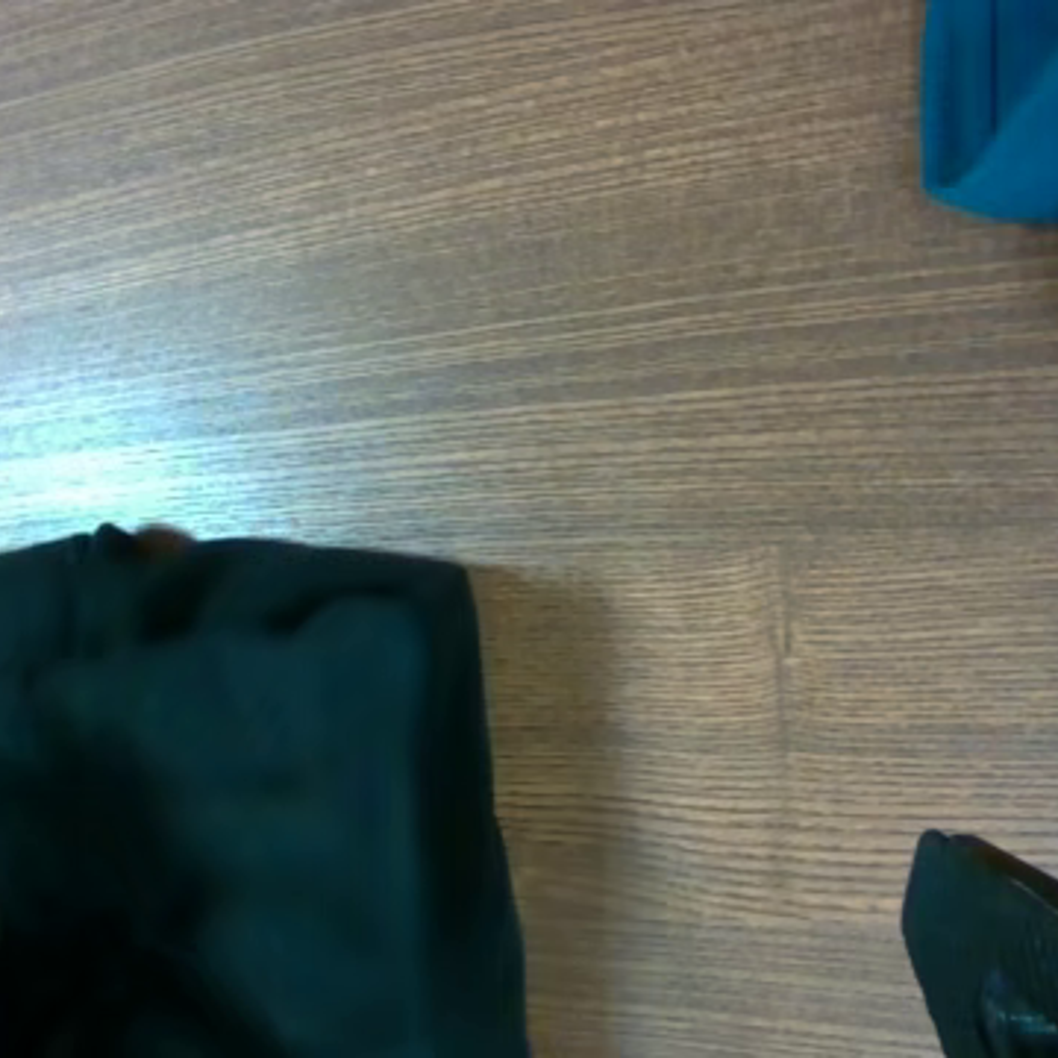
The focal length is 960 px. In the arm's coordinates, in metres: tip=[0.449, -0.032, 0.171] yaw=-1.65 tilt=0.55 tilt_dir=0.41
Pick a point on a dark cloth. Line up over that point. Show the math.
Dark cloth: at (207, 715)
Going straight down, the gripper lands at: (649, 682)
Gap right in the image ≈ -0.123 m
Gap up in the image ≈ -0.012 m
Image right, in the arm's axes = (cos(yaw), sin(yaw)) = (cos(-1.65), sin(-1.65)) = (-0.079, -0.997)
Image up, in the arm's axes = (-sin(yaw), cos(yaw)) = (0.997, -0.079)
Move = gap right × image right + gap up × image up = -0.123 × (-0.079, -0.997) + (-0.012) × (0.997, -0.079) = (-0.002, 0.124) m
Goal = tip + move = (0.449, -0.032) + (-0.002, 0.124) = (0.447, 0.092) m
Distance to move = √((-0.002)² + 0.124²) = 0.124 m
Lined up already (within 0.02 m)? 0.124 ≥ 0.02, so no
